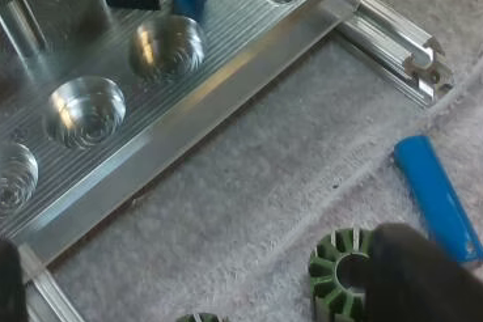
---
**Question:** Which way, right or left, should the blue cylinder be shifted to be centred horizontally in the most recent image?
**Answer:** left

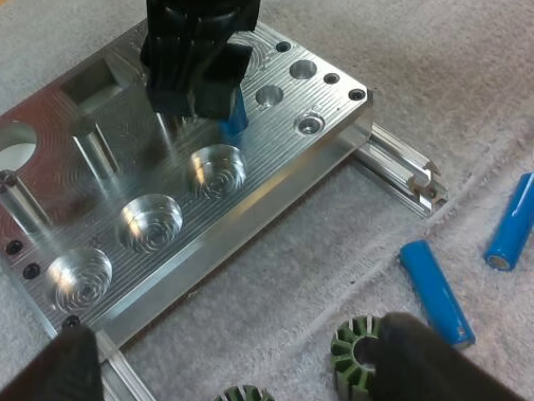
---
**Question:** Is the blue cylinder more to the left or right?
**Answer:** right

